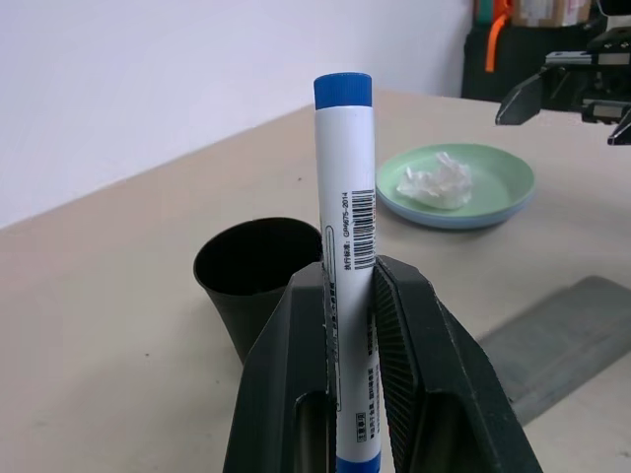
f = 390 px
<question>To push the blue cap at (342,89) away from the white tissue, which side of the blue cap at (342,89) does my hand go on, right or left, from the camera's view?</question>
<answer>right</answer>
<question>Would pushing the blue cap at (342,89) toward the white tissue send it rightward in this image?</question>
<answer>yes</answer>
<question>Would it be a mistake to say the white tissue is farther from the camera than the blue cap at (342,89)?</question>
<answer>no</answer>
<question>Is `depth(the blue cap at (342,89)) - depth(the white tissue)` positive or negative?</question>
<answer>negative</answer>
